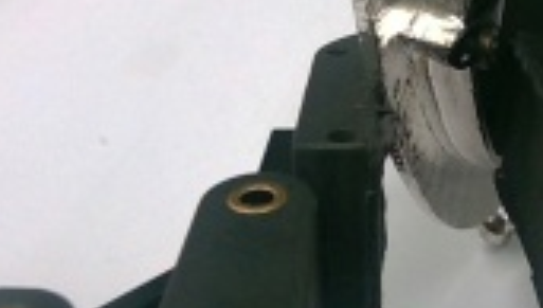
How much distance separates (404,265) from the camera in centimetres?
16.9

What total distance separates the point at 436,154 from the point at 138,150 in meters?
0.151

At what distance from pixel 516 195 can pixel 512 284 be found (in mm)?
67

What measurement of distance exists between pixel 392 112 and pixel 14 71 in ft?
0.745

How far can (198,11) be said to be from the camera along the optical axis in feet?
0.876

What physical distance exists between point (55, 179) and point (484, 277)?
0.470 feet

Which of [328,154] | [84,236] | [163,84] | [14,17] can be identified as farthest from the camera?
[14,17]

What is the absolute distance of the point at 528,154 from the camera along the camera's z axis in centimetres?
9.0

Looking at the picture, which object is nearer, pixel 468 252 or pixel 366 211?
pixel 366 211

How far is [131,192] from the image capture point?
22.1 centimetres

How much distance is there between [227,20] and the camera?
257 millimetres

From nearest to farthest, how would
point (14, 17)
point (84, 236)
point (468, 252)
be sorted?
point (468, 252) → point (84, 236) → point (14, 17)

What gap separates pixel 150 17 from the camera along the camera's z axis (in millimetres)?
276

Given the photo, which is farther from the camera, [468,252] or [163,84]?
[163,84]

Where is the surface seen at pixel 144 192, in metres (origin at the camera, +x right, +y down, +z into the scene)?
(-0.037, 0.011, 0.219)

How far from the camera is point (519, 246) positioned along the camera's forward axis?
0.523 feet

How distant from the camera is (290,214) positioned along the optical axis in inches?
2.93

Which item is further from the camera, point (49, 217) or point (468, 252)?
point (49, 217)

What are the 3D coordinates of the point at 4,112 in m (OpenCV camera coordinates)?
(-0.094, -0.015, 0.270)

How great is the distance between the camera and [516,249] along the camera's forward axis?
159 millimetres

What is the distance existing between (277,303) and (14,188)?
7.79 inches

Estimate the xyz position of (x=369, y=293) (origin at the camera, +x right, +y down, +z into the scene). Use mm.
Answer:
(13, 18, 87)
